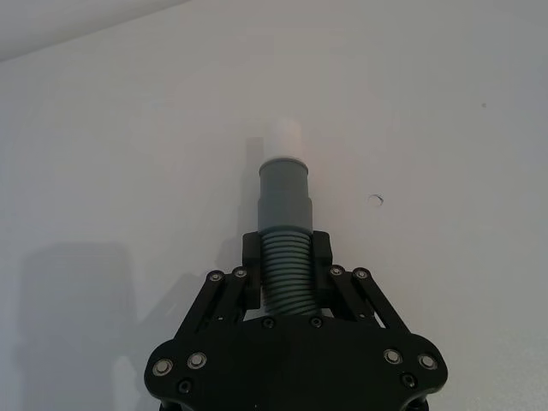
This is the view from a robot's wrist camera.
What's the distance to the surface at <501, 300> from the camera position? Estimated at 6.3 inches.
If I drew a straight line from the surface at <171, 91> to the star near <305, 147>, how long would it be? I'd need a view that shows the star, and this one doesn't.
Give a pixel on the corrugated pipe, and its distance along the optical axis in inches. <287, 277>, 5.8 inches
